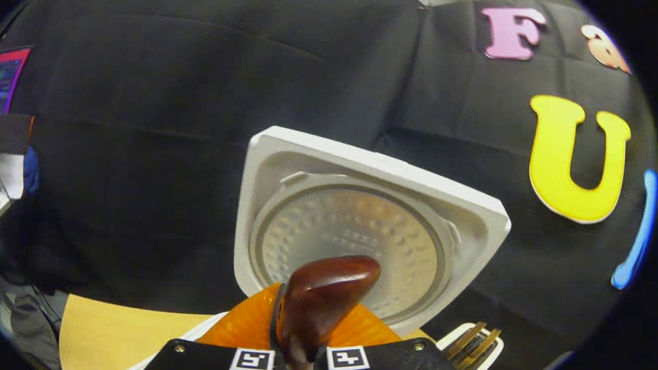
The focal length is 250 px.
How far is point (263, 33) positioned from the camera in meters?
0.568

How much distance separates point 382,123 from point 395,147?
4.06 inches

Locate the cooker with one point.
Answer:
(369, 231)

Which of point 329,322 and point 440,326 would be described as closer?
point 329,322

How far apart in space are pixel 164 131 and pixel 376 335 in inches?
27.69

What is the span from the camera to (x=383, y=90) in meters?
0.662

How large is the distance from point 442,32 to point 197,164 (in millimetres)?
908

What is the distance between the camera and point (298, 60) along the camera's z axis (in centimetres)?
64.9

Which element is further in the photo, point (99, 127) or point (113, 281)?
point (113, 281)

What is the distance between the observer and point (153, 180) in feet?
1.836

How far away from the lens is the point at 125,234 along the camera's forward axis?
0.540 meters

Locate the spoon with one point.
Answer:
[326, 295]

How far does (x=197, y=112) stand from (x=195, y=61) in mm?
177

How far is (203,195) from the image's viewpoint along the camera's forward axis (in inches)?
25.96

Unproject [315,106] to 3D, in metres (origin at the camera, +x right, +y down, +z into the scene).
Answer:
(-0.038, -0.285, 0.732)

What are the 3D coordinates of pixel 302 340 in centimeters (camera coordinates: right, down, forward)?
(-0.8, 7.0, 7.6)

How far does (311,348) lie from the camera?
76 millimetres

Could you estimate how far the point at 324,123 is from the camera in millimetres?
745

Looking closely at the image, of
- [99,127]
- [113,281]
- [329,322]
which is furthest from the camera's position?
[113,281]
